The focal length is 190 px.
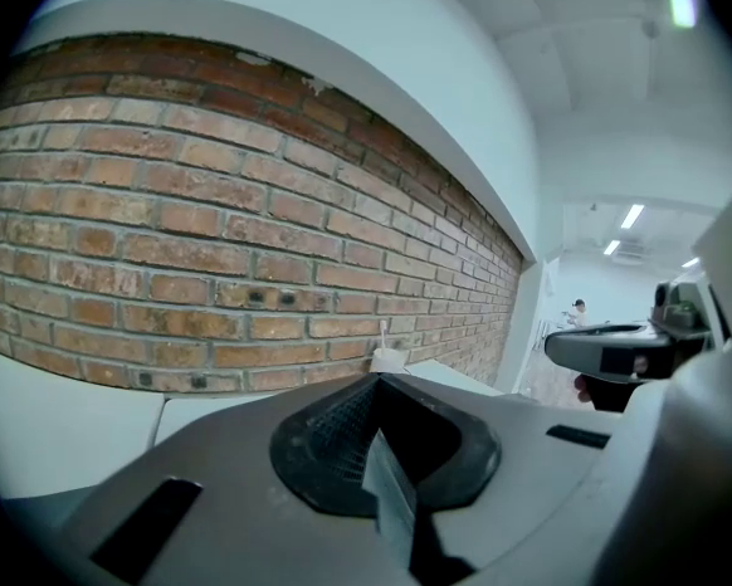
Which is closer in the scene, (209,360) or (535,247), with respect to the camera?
(209,360)

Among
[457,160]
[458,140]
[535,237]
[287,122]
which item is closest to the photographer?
[287,122]

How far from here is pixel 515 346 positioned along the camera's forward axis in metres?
1.41

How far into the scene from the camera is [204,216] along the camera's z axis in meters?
0.25

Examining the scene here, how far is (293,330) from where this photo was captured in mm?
382

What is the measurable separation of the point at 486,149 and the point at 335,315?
2.340ft

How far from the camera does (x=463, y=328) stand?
32.82 inches

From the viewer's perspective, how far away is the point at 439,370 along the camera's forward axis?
61.6 centimetres

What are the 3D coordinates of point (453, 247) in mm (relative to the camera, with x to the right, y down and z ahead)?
(333, -174, 664)

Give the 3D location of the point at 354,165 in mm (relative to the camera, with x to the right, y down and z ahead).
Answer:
(-30, -294, 383)

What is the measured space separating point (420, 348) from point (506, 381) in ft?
4.98

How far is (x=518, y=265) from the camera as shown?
1.33 m

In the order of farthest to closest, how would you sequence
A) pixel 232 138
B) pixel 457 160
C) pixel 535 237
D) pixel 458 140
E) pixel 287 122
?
1. pixel 535 237
2. pixel 457 160
3. pixel 458 140
4. pixel 287 122
5. pixel 232 138

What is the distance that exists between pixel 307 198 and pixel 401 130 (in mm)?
304

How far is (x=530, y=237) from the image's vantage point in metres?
0.98

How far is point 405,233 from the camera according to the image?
512mm

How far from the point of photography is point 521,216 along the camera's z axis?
30.94 inches

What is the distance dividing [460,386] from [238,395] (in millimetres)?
590

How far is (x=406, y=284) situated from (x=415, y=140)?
40.9cm

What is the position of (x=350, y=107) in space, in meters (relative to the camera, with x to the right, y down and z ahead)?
(-0.043, -0.443, 0.336)

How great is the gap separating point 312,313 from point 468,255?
69.1 centimetres

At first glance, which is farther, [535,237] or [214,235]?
[535,237]
